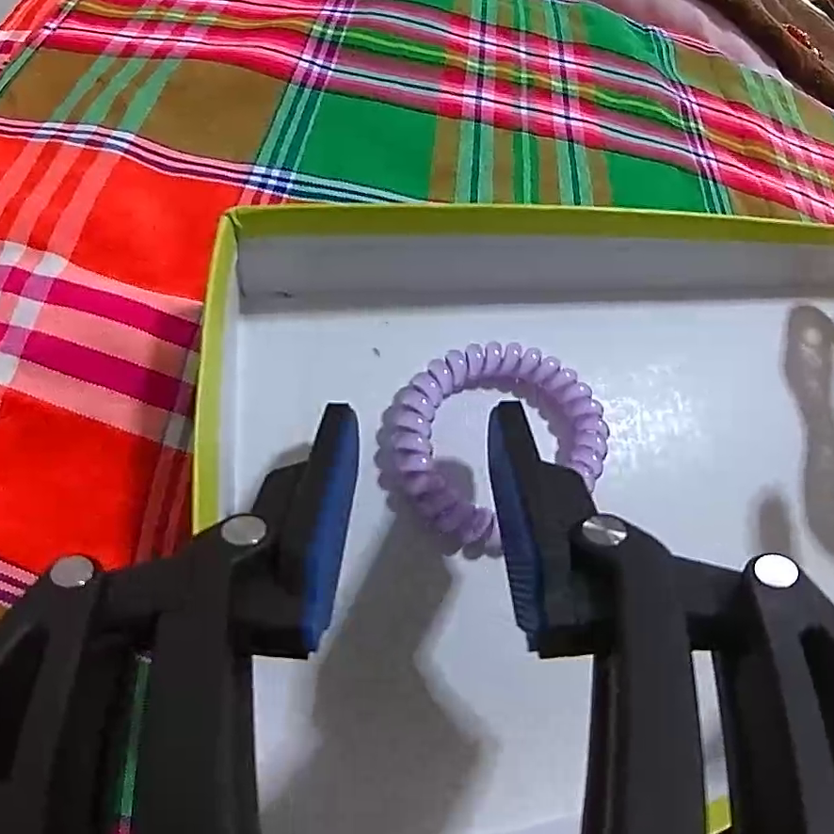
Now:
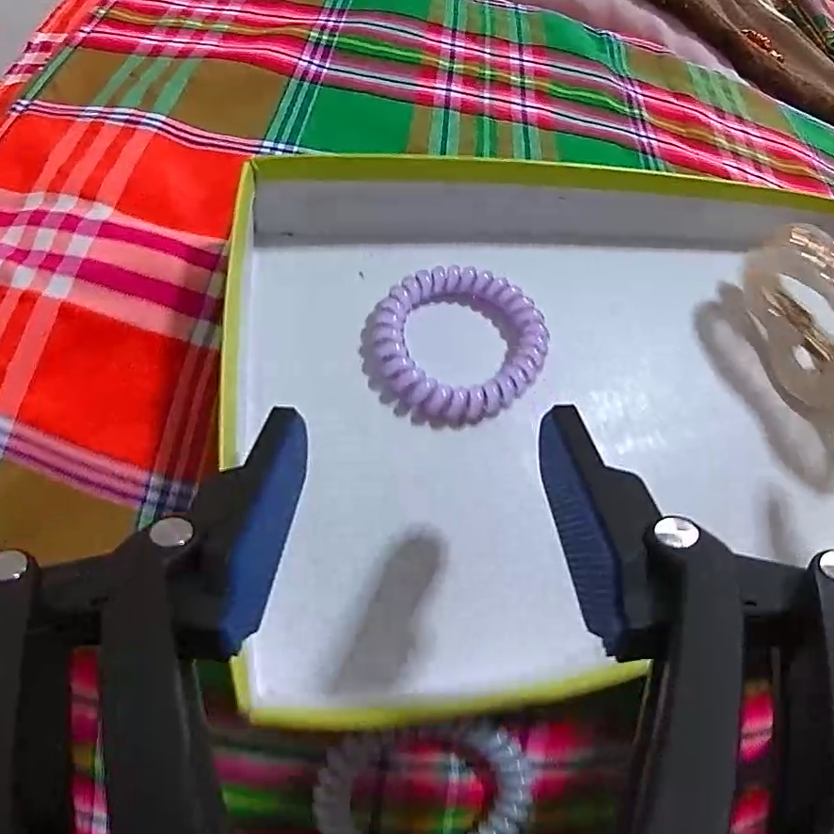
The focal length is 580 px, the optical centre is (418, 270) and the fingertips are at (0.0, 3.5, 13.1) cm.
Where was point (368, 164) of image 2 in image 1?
[380, 215]
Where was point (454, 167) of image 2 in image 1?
[485, 217]
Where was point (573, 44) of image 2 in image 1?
[618, 42]
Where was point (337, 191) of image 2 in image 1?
[341, 246]
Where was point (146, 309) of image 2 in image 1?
[106, 398]
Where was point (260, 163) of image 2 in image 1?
[243, 214]
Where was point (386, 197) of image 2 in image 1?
[407, 251]
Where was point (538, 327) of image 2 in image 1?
[596, 420]
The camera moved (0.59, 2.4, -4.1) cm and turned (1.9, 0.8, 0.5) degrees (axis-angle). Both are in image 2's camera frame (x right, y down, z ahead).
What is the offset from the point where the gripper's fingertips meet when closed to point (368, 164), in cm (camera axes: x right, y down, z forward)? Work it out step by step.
In image 1: (380, 215)
Lens distortion: small
With the camera's turn undone = (380, 215) rotated by (-1.9, -0.8, -0.5) degrees = (372, 235)
Disparity in y = 235 - 164 = 71 px
Pixels from centre = 235 - 270 = -35 px
Depth = (focal length * move down - pixels from centre * move ahead) / disparity = (580 * 2.4 - (-35) * (-4.1)) / 71 = (1392 - 143.5) / 71 = 1248.5 / 71 = 17.6 cm
Right of the camera = (x - centre x) * depth / focal length = (368 - 418) * 17.6 / 580 = -1.5 cm
Down from the camera = (y - centre y) * depth / focal length = (164 - 270) * 17.6 / 580 = -3.2 cm
Offset = (right, down, depth) - fingertips = (-1.5, -3.2, 17.6) - (0.0, 3.5, 13.1) = (-1.5, -6.7, 4.5) cm
Between the fingers? no
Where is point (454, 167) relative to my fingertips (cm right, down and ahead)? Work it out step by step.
In image 1: (485, 217)
Lens distortion: small
With the camera's turn undone = (485, 217) rotated by (-1.9, -0.8, -0.5) degrees = (476, 236)
Disparity in y = 236 - 167 = 69 px
Pixels from centre = 236 - 270 = -34 px
Depth = (focal length * move down - pixels from centre * move ahead) / disparity = (580 * 2.4 - (-34) * (-4.1)) / 69 = (1392 - 139.4) / 69 = 1252.6 / 69 = 18.2 cm
Right of the camera = (x - centre x) * depth / focal length = (454 - 418) * 18.2 / 580 = 1.1 cm
Down from the camera = (y - centre y) * depth / focal length = (167 - 270) * 18.2 / 580 = -3.2 cm
Offset = (right, down, depth) - fingertips = (1.1, -3.2, 18.2) - (0.0, 3.5, 13.1) = (1.1, -6.7, 5.1) cm
Between the fingers? no
